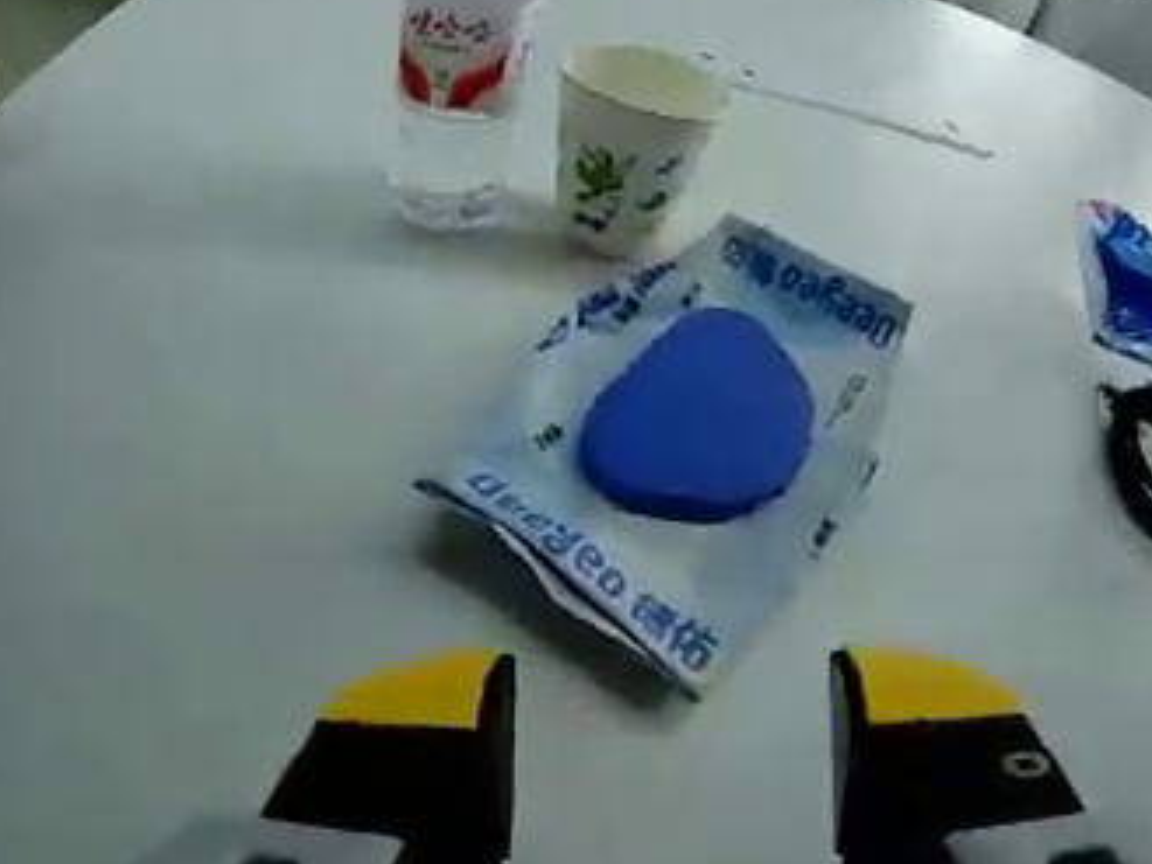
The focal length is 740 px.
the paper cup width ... 2.3 in
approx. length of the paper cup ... 3.6 in
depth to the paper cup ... 11.0 in
